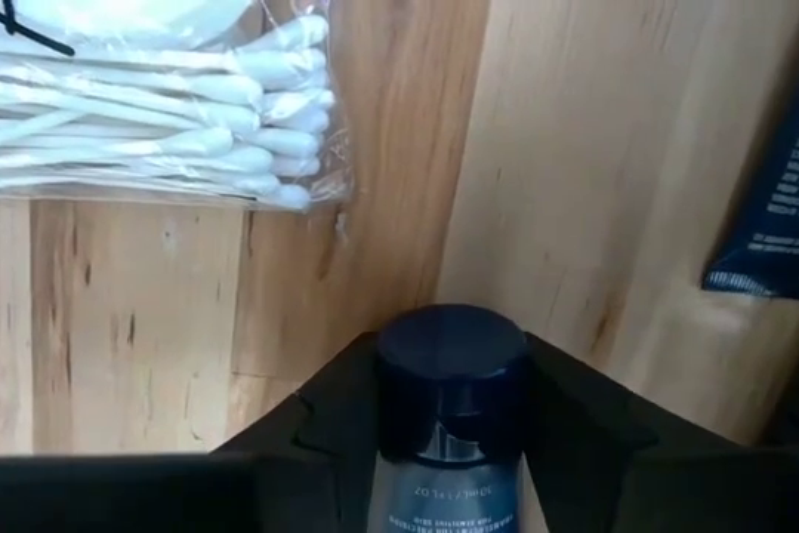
Suppose the camera were aimed squarely at the dark blue packet near x=792, y=253. Which way, right or left, should it pan to center the dark navy cap near x=450, y=348?
Answer:
left
Which vertical edge of the frame is not the closest one to the dark blue packet near x=792, y=253, left or right?
Answer:
left
With pixel rows counted downward from the top edge, which has the smaller row number, the dark navy cap near x=450, y=348 or the dark blue packet near x=792, y=253?
Answer:
the dark blue packet
